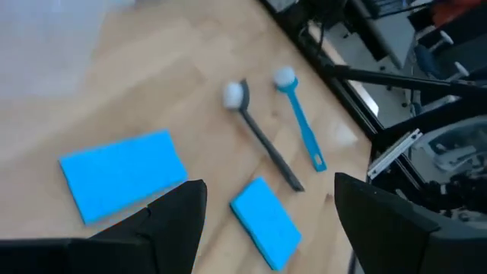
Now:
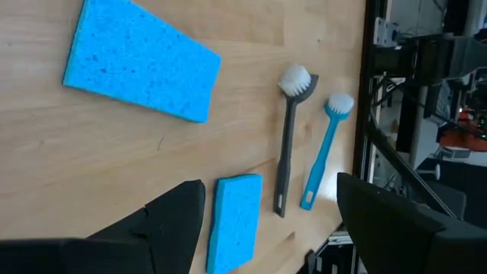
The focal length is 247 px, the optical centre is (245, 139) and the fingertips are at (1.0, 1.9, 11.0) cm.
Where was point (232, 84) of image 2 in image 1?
[190, 135]
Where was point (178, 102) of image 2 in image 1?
[159, 178]
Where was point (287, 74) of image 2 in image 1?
[224, 95]
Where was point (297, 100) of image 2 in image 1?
[245, 107]
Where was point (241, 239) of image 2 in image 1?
[280, 230]
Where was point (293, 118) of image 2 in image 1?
[252, 120]
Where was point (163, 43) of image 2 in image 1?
[122, 153]
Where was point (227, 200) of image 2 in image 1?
[247, 213]
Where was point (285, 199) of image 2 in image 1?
[296, 178]
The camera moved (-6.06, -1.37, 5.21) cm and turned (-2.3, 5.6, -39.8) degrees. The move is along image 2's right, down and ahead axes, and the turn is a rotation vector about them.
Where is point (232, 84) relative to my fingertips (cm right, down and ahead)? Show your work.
In image 1: (190, 135)
Lens distortion: small
Without the rotation = (190, 135) rotated by (2.3, -5.6, 39.8) degrees = (185, 82)
Shift in x = 185 - 232 = -47 px
Pixels from centre = 185 - 245 = -60 px
Depth = (focal length * move right - pixels from centre * move ahead) / shift = (247 * (-6.06) - (-60) * 5.21) / (-47) = (-1496.82 - (-312.6)) / (-47) = -1184.22 / (-47) = 25.2 cm
Right of the camera = (x - centre x) * depth / focal length = (232 - 245) * 25.2 / 247 = -1.3 cm
Down from the camera = (y - centre y) * depth / focal length = (84 - 139) * 25.2 / 247 = -5.6 cm
From the fingertips = (right, down, depth) - fingertips = (-1.3, -5.6, 25.2) - (1.0, 1.9, 11.0) = (-2.3, -7.5, 14.2) cm
Between the fingers? no
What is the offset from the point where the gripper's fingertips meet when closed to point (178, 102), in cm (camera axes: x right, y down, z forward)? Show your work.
In image 1: (159, 178)
Lens distortion: small
Without the rotation = (159, 178) rotated by (2.3, -5.6, 39.8) degrees = (131, 95)
Shift in x = 131 - 178 = -47 px
Pixels from centre = 131 - 245 = -114 px
Depth = (focal length * move right - pixels from centre * move ahead) / shift = (247 * (-6.06) - (-114) * 5.21) / (-47) = (-1496.82 - (-593.94)) / (-47) = -902.88 / (-47) = 19.2 cm
Right of the camera = (x - centre x) * depth / focal length = (178 - 245) * 19.2 / 247 = -5.2 cm
Down from the camera = (y - centre y) * depth / focal length = (102 - 139) * 19.2 / 247 = -2.9 cm
From the fingertips = (right, down, depth) - fingertips = (-5.2, -2.9, 19.2) - (1.0, 1.9, 11.0) = (-6.2, -4.8, 8.2) cm
Between the fingers? no
